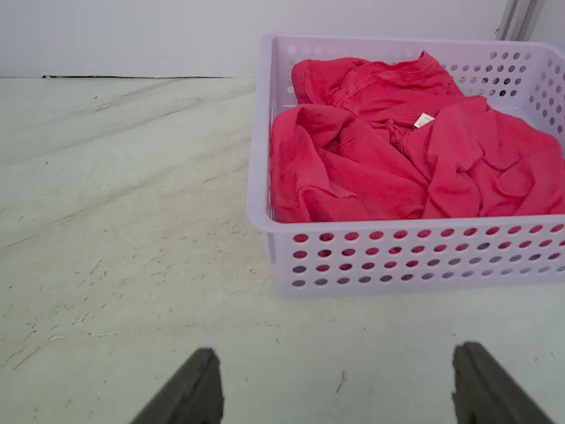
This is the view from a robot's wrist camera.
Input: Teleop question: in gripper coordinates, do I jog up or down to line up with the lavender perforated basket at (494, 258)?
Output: down
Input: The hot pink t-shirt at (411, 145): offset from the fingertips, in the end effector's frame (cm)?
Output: right by 6.7cm, then down by 4.9cm, then forward by 23.6cm
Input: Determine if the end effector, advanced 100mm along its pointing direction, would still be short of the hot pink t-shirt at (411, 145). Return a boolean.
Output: true
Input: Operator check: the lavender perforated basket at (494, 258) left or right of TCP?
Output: right
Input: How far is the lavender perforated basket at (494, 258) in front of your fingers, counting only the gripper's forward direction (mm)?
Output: approximately 127mm
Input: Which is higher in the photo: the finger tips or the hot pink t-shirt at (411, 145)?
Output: the hot pink t-shirt at (411, 145)
